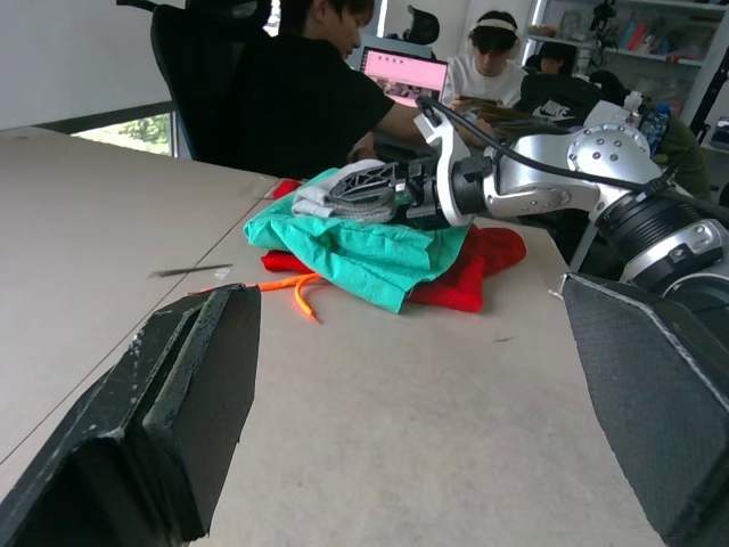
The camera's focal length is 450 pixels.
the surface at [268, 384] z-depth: 28.5 cm
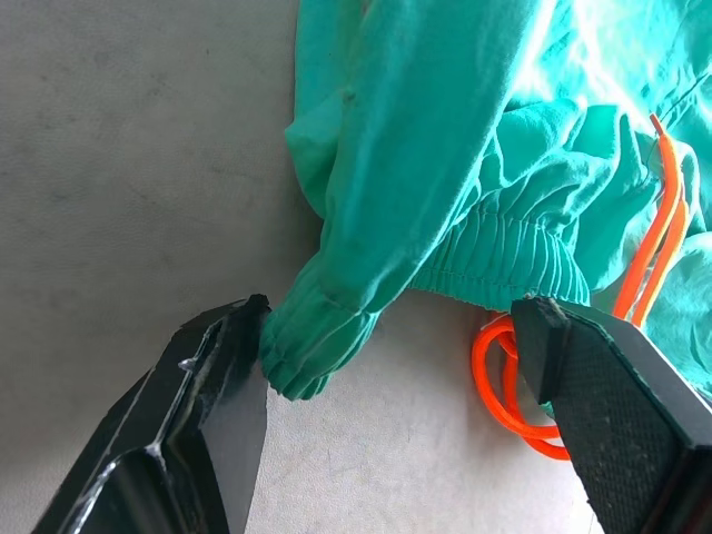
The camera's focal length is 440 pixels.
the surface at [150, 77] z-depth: 8.8 cm
